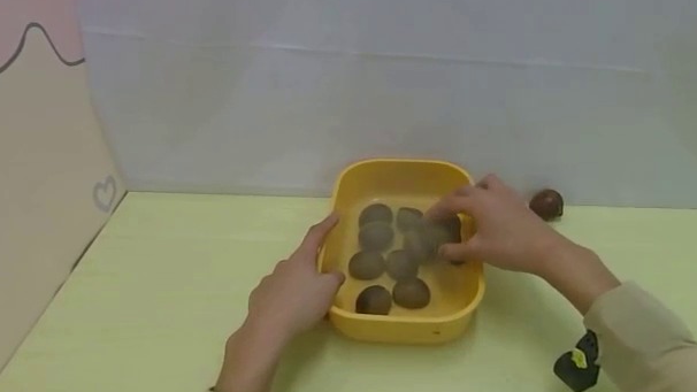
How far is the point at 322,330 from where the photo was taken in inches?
23.16

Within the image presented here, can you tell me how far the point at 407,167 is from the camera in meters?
0.659

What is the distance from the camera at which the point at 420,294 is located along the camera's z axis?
1.947 ft

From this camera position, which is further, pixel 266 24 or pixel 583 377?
pixel 266 24

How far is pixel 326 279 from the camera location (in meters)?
0.523

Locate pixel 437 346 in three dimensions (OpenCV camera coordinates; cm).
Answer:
(8.7, 15.7, 55.6)

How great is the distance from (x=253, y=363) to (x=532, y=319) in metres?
0.269

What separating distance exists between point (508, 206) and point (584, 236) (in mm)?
193

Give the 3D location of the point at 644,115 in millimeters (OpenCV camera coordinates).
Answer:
(332, -98, 590)

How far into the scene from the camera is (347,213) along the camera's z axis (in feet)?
2.177

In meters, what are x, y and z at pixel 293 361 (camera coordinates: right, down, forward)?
(-0.051, 0.170, 0.558)

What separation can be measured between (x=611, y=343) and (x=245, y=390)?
0.274 meters

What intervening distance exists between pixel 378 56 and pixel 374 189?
0.179 meters

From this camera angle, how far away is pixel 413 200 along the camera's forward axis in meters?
0.674

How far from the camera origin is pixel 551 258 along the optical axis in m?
0.461

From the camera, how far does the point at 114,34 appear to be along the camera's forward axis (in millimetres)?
620

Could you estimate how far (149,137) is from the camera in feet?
2.257

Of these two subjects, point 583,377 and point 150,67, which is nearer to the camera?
point 583,377

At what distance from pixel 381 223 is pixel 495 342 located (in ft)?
0.603

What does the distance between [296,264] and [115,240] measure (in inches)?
13.74
